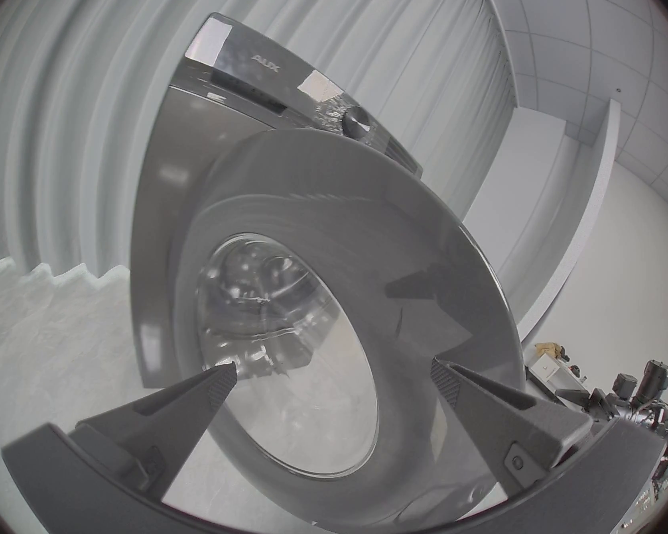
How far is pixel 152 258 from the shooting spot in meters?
0.271

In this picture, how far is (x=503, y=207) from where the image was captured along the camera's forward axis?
1970mm

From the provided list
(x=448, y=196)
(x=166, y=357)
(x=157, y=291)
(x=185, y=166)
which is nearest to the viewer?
(x=185, y=166)

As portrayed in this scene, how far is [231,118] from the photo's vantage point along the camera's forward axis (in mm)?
230

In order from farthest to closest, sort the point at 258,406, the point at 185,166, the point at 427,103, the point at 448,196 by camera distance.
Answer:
the point at 448,196
the point at 427,103
the point at 258,406
the point at 185,166

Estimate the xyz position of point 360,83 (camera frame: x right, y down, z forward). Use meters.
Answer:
(0.130, -0.852, 0.756)

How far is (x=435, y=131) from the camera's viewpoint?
118.9cm

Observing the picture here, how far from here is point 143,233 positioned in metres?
0.244

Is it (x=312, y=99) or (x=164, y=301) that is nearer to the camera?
(x=312, y=99)

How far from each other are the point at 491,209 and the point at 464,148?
39.04 inches

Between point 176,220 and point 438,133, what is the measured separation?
1627 millimetres

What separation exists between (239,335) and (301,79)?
0.551m

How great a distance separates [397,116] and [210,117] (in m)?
1.109

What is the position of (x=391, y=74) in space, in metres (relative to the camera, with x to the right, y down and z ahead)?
(0.297, -0.974, 0.784)

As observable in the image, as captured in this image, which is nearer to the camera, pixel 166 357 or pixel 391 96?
pixel 166 357

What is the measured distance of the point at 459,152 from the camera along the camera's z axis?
148.5cm

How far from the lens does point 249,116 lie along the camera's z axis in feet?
0.792

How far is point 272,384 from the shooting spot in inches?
25.95

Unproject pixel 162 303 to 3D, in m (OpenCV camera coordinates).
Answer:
(-0.325, 0.071, 0.318)

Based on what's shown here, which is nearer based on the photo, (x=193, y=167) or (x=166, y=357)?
(x=193, y=167)

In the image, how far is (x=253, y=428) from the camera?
485mm

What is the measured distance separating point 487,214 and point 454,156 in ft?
3.477

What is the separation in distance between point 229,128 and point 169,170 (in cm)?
10.4
